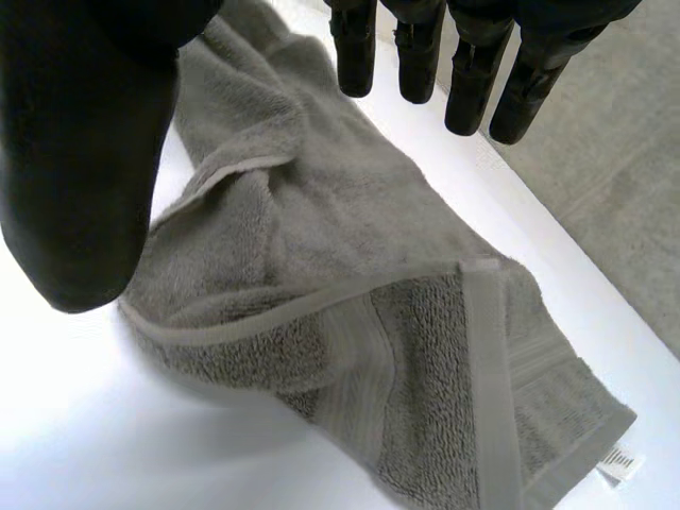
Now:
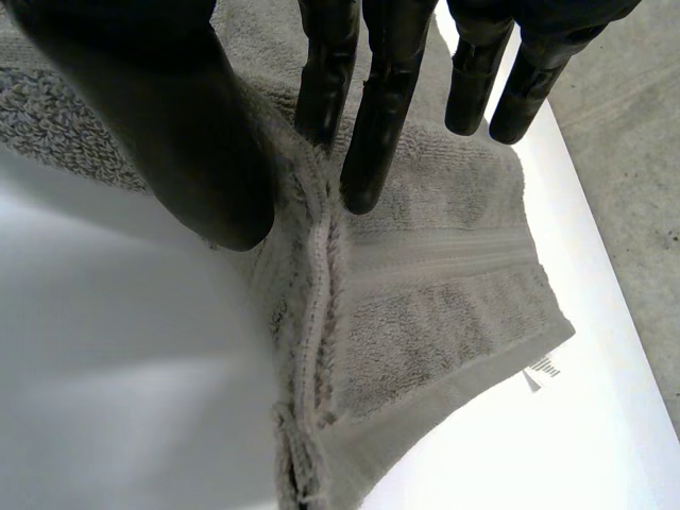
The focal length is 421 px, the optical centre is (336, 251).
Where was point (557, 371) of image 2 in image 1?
[630, 460]
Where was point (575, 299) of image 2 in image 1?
[627, 379]
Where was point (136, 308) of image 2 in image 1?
[273, 487]
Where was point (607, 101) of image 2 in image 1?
[589, 190]
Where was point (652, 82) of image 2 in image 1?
[621, 167]
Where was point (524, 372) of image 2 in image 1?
[597, 468]
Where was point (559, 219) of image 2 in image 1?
[585, 305]
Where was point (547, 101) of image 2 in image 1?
[538, 200]
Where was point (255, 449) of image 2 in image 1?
out of view
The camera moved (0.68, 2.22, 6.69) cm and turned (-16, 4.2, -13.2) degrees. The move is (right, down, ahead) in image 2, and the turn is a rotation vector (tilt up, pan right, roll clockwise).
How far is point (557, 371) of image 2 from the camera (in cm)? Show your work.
Same point in image 1: (630, 460)
Lens distortion: small
Corrected for the turn = (630, 460) rotated by (16, -4.2, 13.2) degrees = (525, 372)
Disparity in x = 525 - 557 = -32 px
Pixels from centre = 525 - 336 = 189 px
Depth = (focal length · move right - pixels from centre · move ahead) / disparity = (421 · 0.68 - 189 · 6.69) / (-32) = (286.28 - 1264.41) / (-32) = -978.13 / (-32) = 30.6 cm
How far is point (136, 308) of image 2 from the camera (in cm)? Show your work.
Same point in image 1: (273, 487)
Lens distortion: small
Corrected for the turn = (273, 487) rotated by (16, -4.2, 13.2) degrees = (214, 332)
Disparity in x = 214 - 136 = 78 px
Pixels from centre = 214 - 336 = -122 px
Depth = (focal length · move right - pixels from centre · move ahead) / disparity = (421 · 0.68 - (-122) · 6.69) / 78 = (286.28 - (-816.18)) / 78 = 1102.46 / 78 = 14.1 cm
